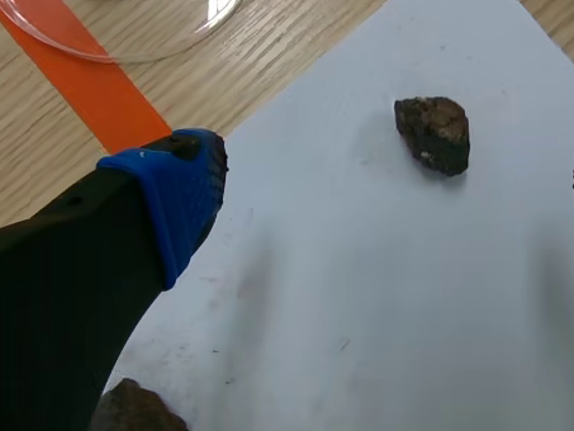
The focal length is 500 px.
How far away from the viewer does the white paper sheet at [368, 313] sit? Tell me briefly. Somewhere near 15.7 cm.
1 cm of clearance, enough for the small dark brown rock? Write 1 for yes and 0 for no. 0
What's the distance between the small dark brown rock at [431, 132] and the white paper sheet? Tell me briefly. Around 6.1 cm, point to point.
